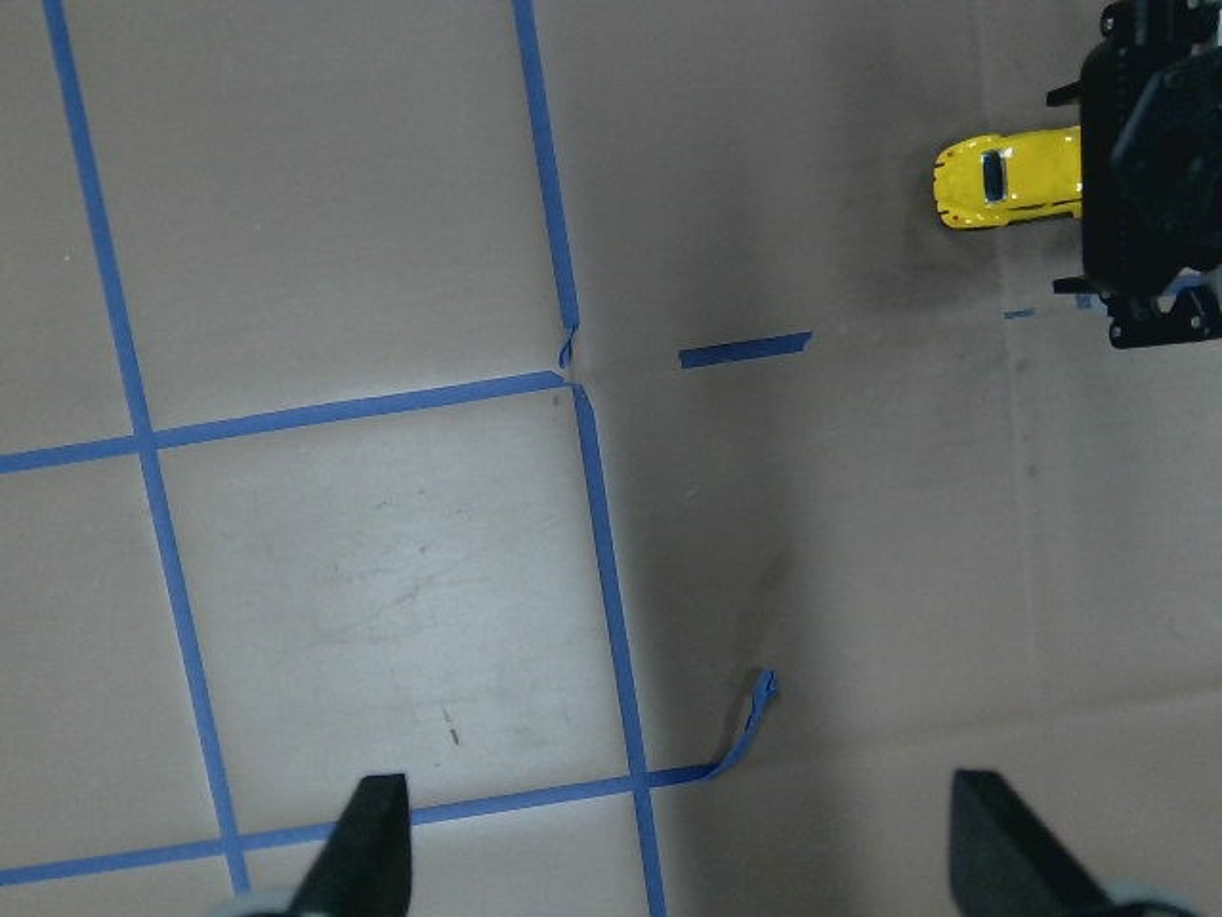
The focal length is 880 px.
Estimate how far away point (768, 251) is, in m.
0.48
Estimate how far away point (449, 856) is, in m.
0.53
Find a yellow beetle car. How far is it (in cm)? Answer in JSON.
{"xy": [995, 180], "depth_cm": 44.8}
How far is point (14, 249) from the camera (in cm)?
47.3
